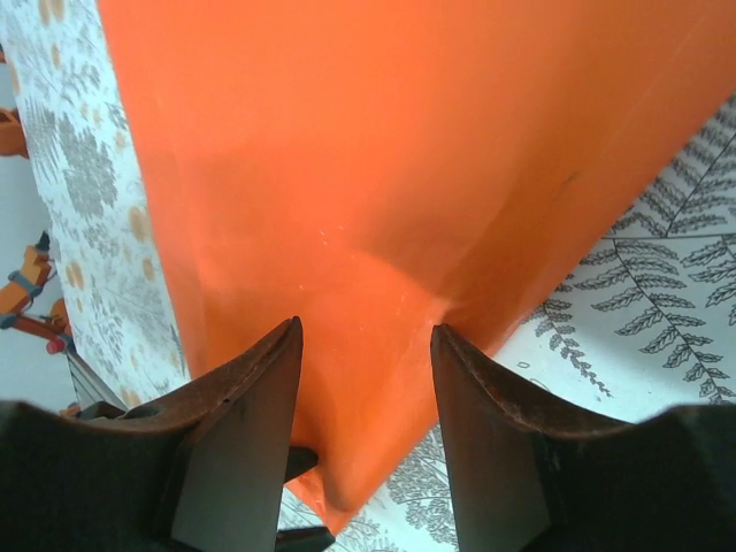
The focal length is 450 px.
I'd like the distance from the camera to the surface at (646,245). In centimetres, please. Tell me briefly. It's about 12.3 centimeters away.
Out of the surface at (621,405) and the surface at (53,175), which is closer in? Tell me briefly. Should be the surface at (621,405).
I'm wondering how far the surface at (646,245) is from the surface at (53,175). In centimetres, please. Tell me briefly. It comes to 59.7 centimeters.
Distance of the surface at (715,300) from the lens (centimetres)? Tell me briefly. 11.6 centimeters, roughly.
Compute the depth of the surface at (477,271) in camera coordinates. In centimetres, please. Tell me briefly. Roughly 15.5 centimeters from the viewpoint.
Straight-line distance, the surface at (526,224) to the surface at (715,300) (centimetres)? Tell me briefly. approx 5.3 centimeters
